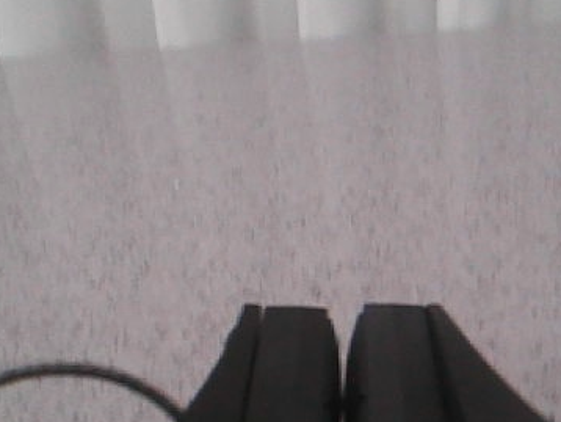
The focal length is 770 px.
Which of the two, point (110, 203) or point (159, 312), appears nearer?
point (159, 312)

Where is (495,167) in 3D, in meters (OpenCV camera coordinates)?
(0.113, -0.023, 0.395)

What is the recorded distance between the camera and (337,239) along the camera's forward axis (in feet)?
1.122

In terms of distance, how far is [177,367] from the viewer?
10.69 inches

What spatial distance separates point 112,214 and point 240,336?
0.300 m

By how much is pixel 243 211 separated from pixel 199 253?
0.043 m

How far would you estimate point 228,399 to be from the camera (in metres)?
0.092

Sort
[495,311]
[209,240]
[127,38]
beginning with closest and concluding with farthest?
[495,311] < [209,240] < [127,38]

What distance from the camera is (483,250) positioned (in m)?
0.318

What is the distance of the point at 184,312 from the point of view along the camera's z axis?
11.93 inches

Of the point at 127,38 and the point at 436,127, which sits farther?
the point at 127,38

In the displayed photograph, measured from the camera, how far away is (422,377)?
98mm

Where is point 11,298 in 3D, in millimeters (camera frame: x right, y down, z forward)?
(-110, 36, 330)

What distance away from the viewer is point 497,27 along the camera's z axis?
675 mm

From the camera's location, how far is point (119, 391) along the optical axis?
0.264 m

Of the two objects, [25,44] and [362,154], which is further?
[25,44]

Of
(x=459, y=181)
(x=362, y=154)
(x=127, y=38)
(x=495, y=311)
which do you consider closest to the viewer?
(x=495, y=311)

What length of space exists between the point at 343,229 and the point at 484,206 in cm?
6.8

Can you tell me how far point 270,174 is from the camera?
1.372ft

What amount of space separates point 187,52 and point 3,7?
172 millimetres

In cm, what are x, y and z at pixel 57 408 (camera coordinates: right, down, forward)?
(-7.2, 6.4, 26.0)

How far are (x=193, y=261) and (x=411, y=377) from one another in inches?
9.76
